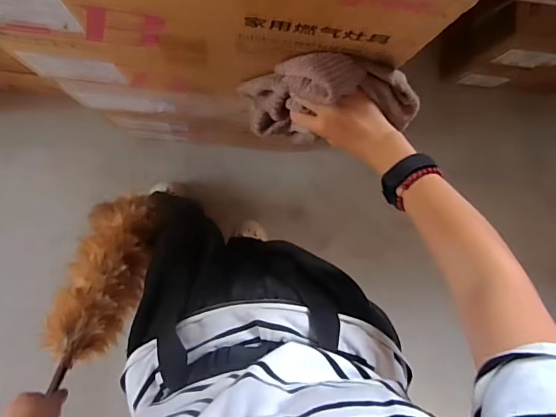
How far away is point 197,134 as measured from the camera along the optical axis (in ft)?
4.431

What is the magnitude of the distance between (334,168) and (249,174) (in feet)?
0.916

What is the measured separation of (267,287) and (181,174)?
987 millimetres

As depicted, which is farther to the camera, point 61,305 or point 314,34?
point 61,305

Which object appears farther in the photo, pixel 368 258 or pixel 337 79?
pixel 368 258

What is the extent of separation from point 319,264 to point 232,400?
0.394 metres

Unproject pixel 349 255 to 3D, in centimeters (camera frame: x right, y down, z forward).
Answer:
(22.1, 14.5, 136.9)

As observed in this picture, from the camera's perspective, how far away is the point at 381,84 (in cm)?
51.1

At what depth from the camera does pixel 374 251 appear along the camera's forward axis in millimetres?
1315

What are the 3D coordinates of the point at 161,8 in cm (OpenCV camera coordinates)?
(-11.2, -19.1, 42.5)

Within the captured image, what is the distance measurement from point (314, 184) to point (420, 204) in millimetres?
918

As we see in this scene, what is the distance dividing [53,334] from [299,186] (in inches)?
33.68

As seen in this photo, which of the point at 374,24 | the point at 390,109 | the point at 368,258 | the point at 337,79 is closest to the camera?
the point at 374,24

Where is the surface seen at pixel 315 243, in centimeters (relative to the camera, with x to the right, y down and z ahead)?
(11.9, 11.1, 141.9)

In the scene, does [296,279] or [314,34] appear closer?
[314,34]

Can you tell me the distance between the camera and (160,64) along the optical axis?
23.87 inches

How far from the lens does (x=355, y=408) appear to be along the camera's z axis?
9.96 inches

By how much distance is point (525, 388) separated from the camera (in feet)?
0.811

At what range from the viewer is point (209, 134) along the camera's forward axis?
1351 mm

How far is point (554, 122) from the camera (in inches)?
66.59

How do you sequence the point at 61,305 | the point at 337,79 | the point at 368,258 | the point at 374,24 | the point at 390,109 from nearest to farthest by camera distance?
the point at 374,24
the point at 337,79
the point at 390,109
the point at 61,305
the point at 368,258

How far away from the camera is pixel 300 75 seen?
0.487 meters

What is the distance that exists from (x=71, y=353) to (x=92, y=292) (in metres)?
0.106
